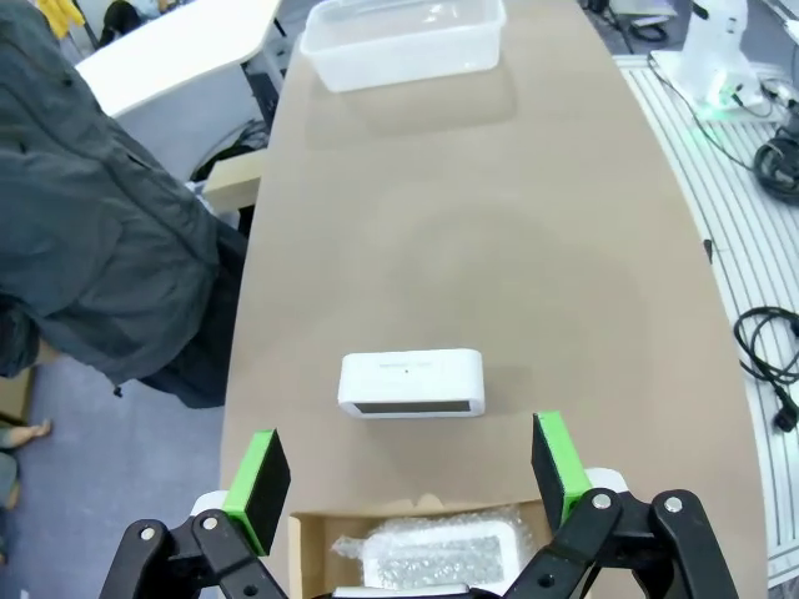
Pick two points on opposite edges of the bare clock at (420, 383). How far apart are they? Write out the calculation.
True size: about 13.3 cm
Endpoints: (338, 386), (483, 382)
Size in the image = sqrt((483 - 338)^2 + (386 - 382)^2) = 145 px
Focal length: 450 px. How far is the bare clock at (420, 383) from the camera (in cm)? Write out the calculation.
Distance from the camera = focal length * true size / size in the image = 450 * 13.3 / 145 = 41.3 cm
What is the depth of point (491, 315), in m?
0.492
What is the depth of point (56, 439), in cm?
162.5
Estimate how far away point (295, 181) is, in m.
0.639
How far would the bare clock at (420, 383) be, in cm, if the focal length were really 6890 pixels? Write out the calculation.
Distance from the camera = focal length * true size / size in the image = 6890 * 13.3 / 145 = 632.0 cm
